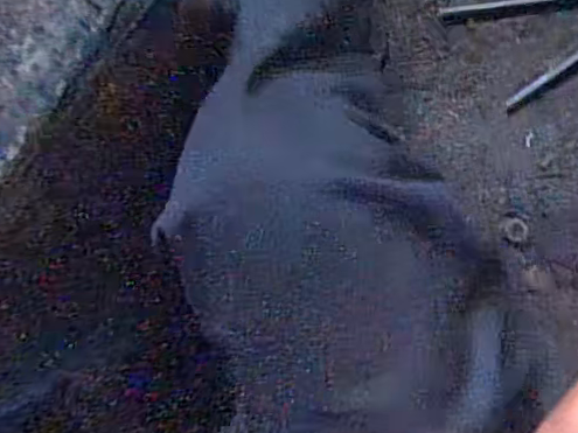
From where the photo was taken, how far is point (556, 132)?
2.210ft

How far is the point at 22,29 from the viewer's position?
16.18 inches

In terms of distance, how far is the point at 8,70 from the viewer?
41.8cm

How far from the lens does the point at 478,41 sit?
670mm
